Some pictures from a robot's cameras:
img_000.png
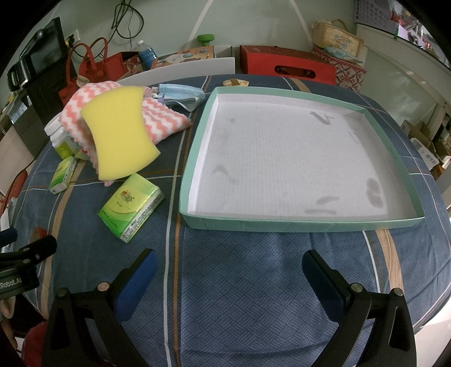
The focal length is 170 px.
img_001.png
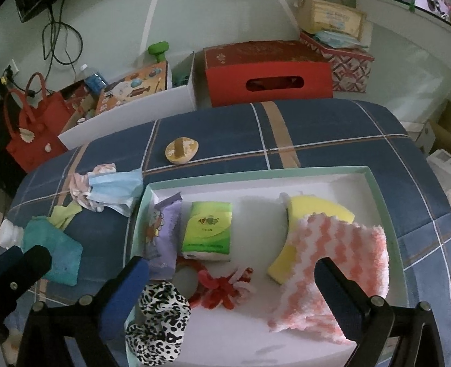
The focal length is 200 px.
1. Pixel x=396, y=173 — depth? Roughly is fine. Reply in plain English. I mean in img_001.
Pixel x=396, y=173 appears at a camera distance of 23 cm.
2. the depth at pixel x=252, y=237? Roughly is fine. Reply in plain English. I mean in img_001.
The distance between the lens and pixel x=252, y=237 is 22 cm.
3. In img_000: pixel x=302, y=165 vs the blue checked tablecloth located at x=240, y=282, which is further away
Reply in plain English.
Of the two, pixel x=302, y=165 and the blue checked tablecloth located at x=240, y=282, the farther is pixel x=302, y=165.
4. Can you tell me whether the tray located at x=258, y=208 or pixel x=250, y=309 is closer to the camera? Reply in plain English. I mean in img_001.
Between the tray located at x=258, y=208 and pixel x=250, y=309, the one more in the foreground is pixel x=250, y=309.
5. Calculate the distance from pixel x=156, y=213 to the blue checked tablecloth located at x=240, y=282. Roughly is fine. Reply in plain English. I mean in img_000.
A straight line from pixel x=156, y=213 to the blue checked tablecloth located at x=240, y=282 would be 10 cm long.
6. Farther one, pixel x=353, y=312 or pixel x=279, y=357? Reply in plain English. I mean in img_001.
Of the pair pixel x=353, y=312 and pixel x=279, y=357, the one farther out is pixel x=279, y=357.
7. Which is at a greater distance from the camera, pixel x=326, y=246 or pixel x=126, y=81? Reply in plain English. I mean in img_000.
Between pixel x=326, y=246 and pixel x=126, y=81, the more distant from the lens is pixel x=126, y=81.
